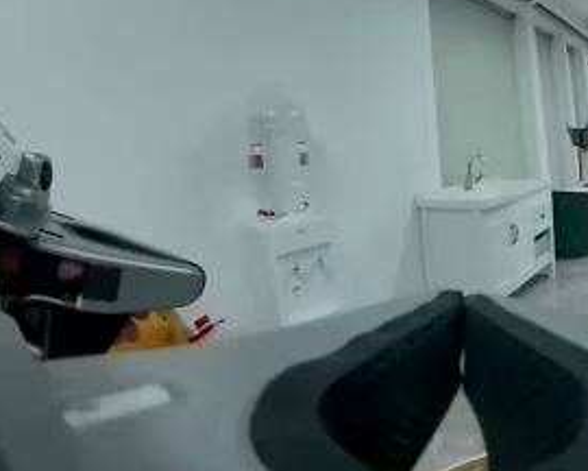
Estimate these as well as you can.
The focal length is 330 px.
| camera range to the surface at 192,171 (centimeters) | 154.4 |
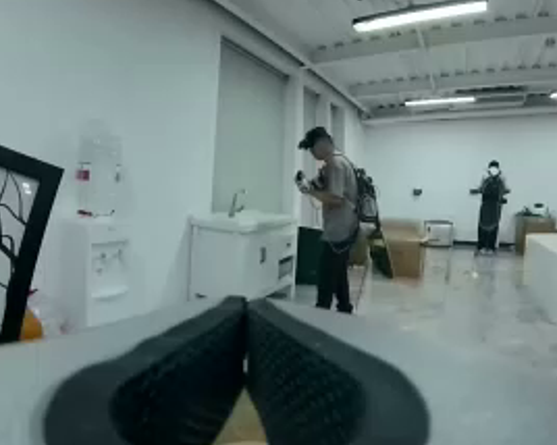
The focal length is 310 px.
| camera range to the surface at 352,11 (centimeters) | 279.0 |
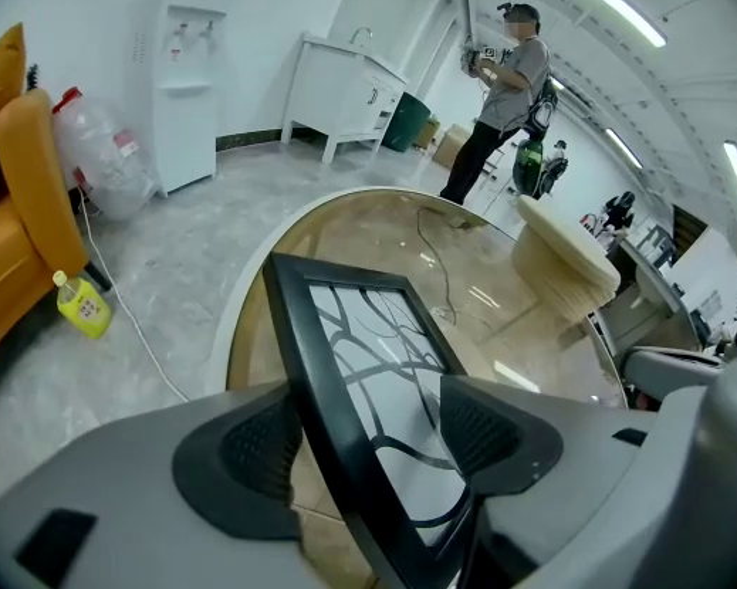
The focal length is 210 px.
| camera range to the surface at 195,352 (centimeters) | 46.3 |
